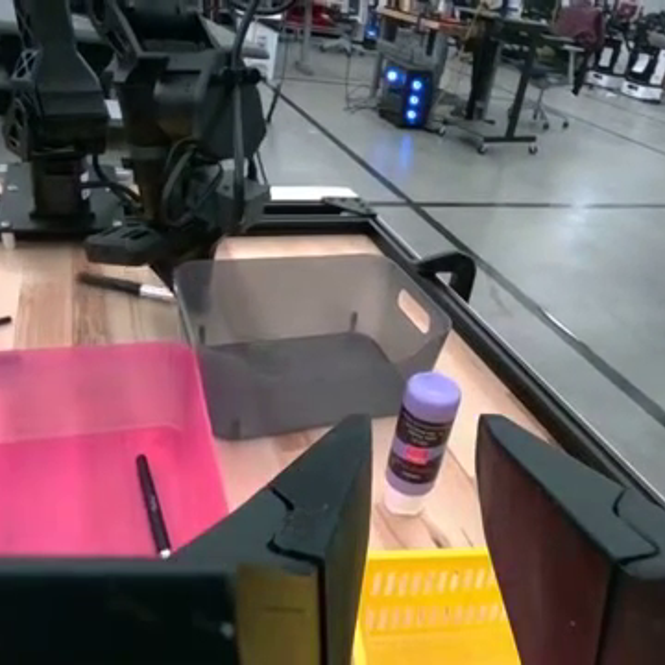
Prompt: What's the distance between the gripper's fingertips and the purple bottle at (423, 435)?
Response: 25.4 centimetres

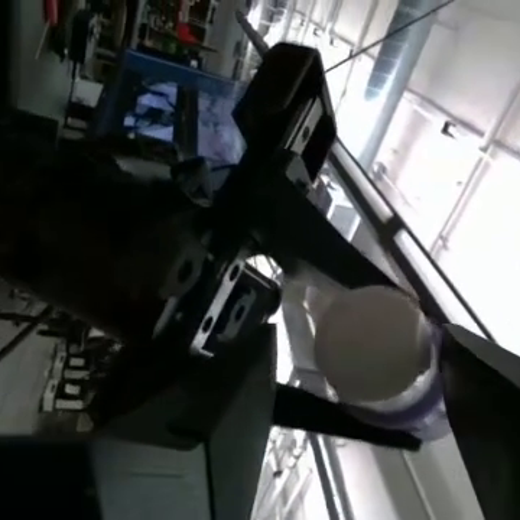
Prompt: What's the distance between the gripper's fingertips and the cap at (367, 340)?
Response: 0.3 centimetres

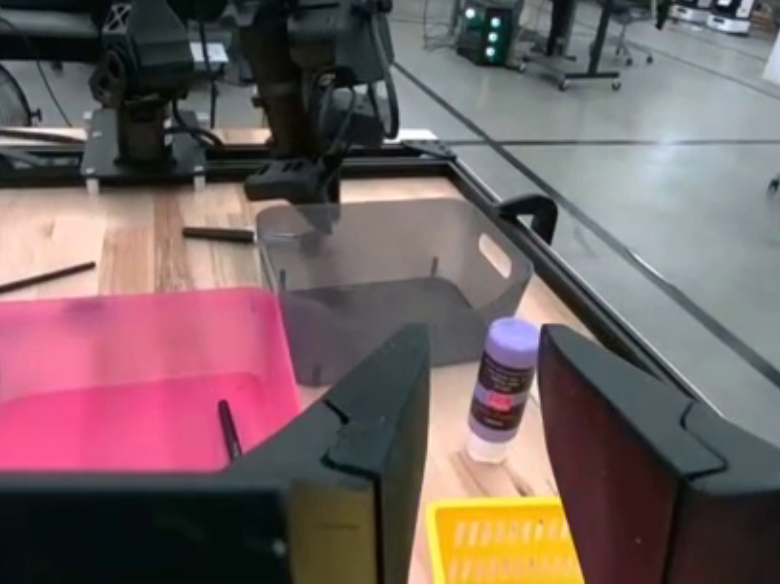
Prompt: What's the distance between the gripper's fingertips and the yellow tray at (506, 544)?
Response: 25.5 centimetres

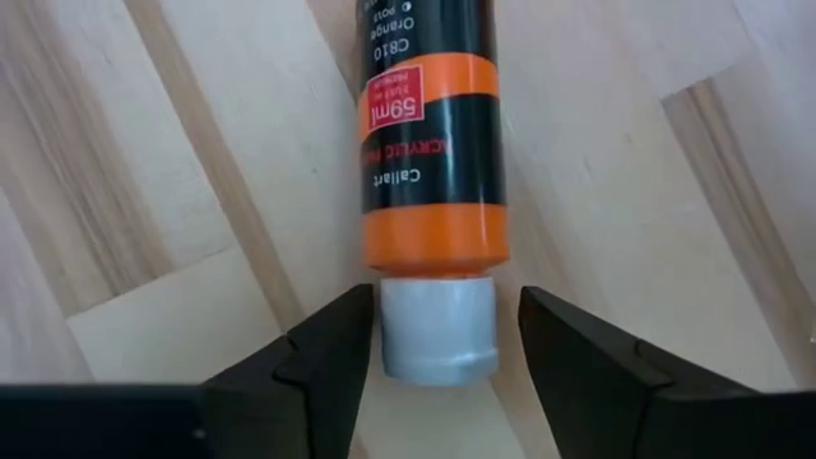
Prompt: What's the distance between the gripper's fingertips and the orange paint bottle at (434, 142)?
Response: 4.5 centimetres

